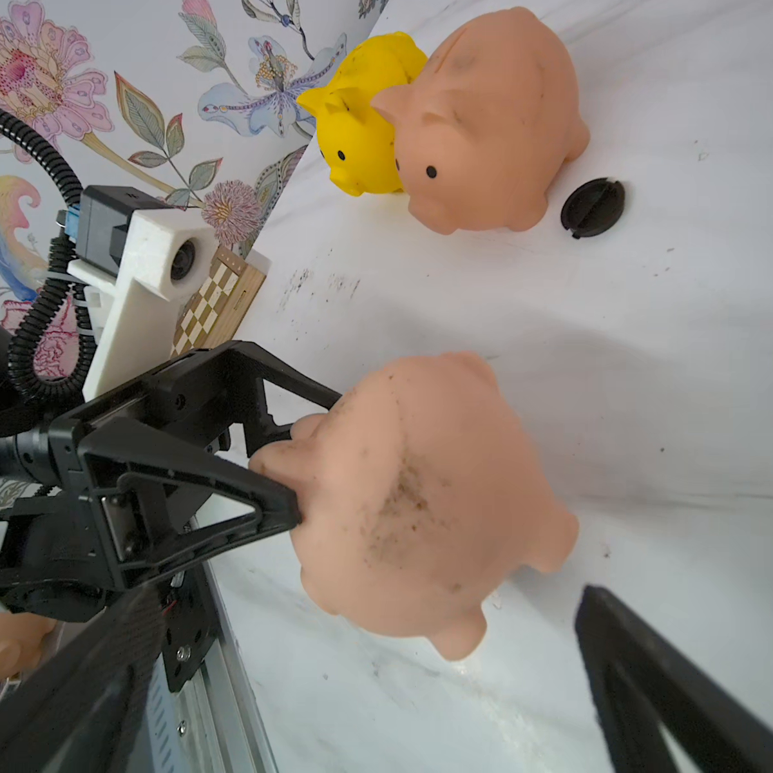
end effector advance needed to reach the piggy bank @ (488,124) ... 193 millimetres
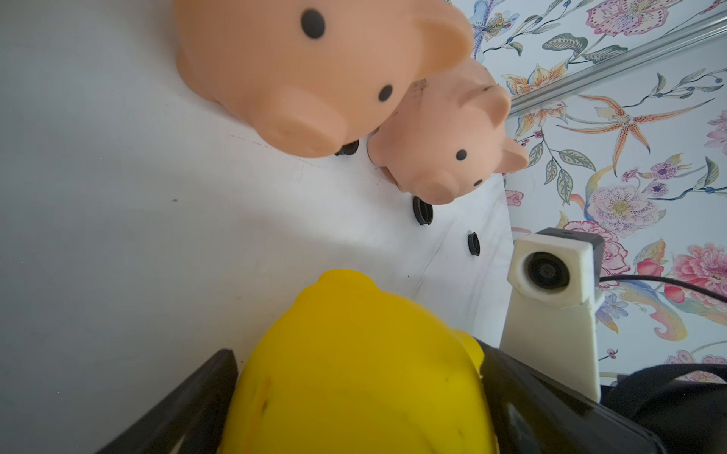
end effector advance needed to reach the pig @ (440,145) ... 119 millimetres
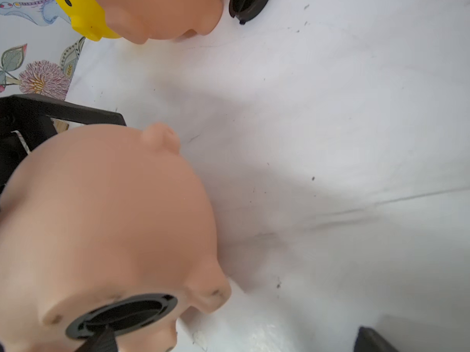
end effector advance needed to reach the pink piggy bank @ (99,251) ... 8 millimetres
